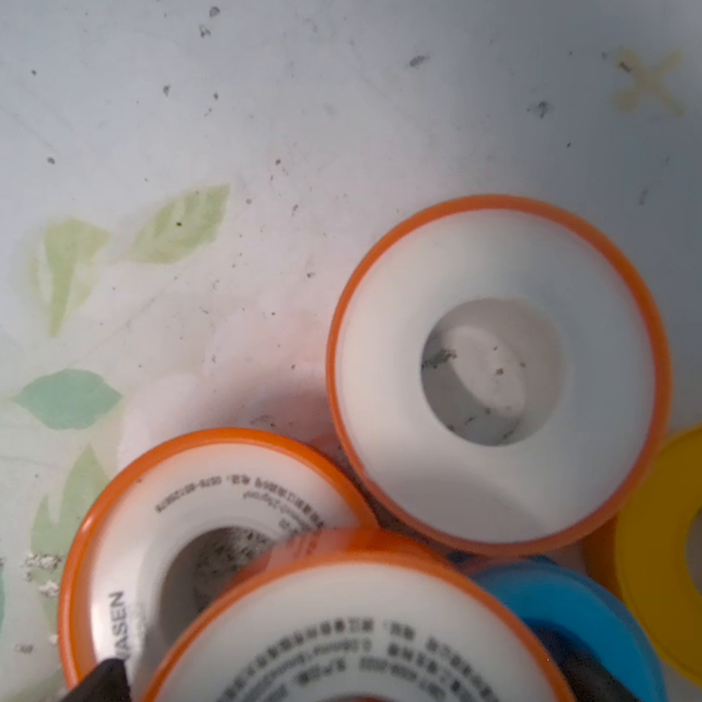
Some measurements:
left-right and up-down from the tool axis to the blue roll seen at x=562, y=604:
4.7 cm to the right, 0.7 cm up
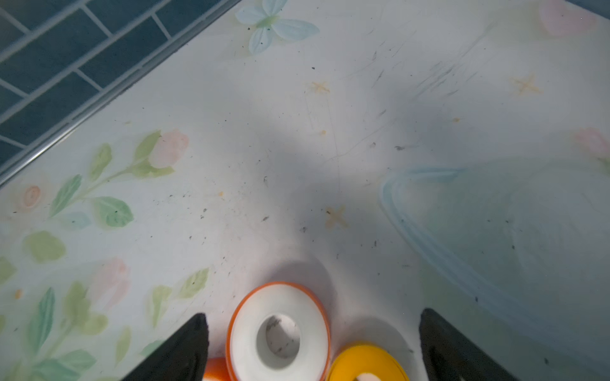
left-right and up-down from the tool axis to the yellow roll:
3.5 cm to the right, 6.7 cm down
